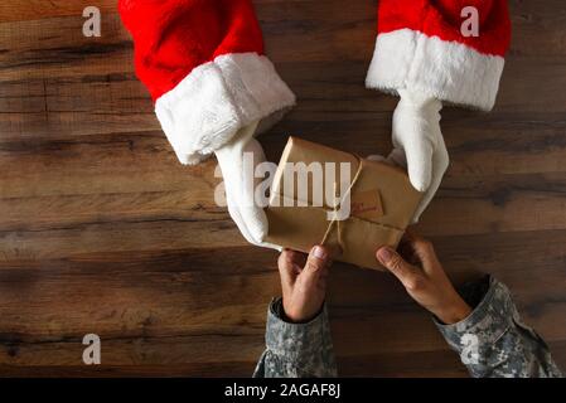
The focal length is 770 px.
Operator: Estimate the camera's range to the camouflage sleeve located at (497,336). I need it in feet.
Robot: 4.1 feet.
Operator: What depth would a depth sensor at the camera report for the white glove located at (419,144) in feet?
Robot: 3.9 feet.
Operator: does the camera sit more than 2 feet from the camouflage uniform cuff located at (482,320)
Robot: Yes.
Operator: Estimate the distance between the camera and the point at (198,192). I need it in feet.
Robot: 4.5 feet.
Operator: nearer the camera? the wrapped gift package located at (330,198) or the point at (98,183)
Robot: The wrapped gift package located at (330,198).
